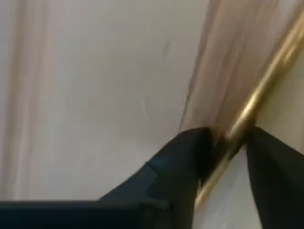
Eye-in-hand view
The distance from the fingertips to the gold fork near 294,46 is 41 millimetres.
